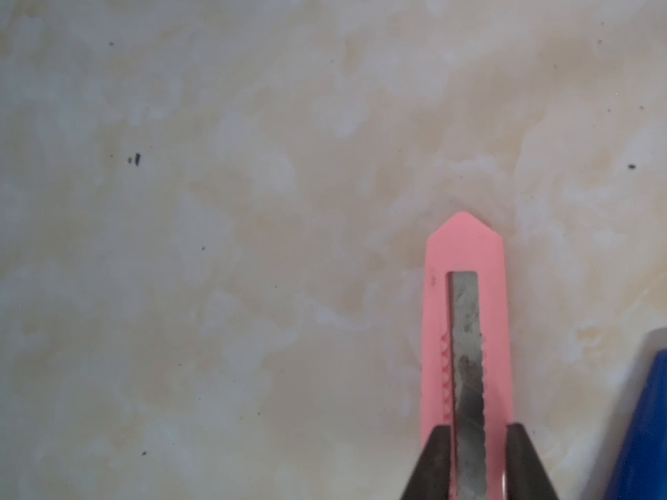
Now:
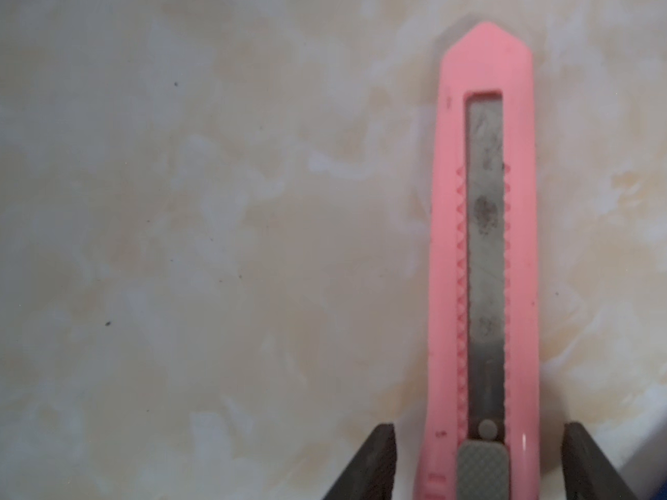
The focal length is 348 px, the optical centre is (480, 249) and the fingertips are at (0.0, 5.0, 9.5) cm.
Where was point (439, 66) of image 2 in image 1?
[424, 247]
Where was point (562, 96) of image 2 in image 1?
[532, 262]
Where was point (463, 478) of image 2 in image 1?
out of view
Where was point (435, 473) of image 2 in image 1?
out of view
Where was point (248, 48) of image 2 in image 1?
[264, 220]
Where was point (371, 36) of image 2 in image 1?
[368, 211]
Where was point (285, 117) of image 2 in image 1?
[296, 278]
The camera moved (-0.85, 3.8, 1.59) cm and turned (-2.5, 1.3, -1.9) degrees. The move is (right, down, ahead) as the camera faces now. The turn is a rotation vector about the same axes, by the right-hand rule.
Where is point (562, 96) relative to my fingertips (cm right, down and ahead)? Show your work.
In image 1: (532, 262)
Lens distortion: small
Without the rotation = (532, 262) rotated by (2.5, -1.3, 1.9) degrees = (524, 248)
Shift in y = 248 - 96 = 152 px
Pixels from centre = 248 - 249 = -1 px
Depth = (focal length * move down - pixels from centre * move ahead) / shift = (348 * 3.8 - (-1) * 1.59) / 152 = (1322.4 - (-1.59)) / 152 = 1323.99 / 152 = 8.7 cm
Right of the camera ~ 2.1 cm
Down from the camera ~ -3.6 cm
From the fingertips = (right, down, depth) - fingertips = (2.1, -3.6, 8.7) - (0.0, 5.0, 9.5) = (2.1, -8.6, -0.8) cm
Between the fingers? no
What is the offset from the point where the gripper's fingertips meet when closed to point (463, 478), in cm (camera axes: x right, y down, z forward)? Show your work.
In image 1: out of view, so can't triangulate
Depth by eye ~ 8.6 cm
Right of the camera ~ -0.4 cm
Down from the camera ~ 5.3 cm
From the fingertips = (right, down, depth) - fingertips = (-0.4, 5.3, 8.6) - (0.0, 5.0, 9.5) = (-0.4, 0.3, -0.9) cm
Between the fingers? yes
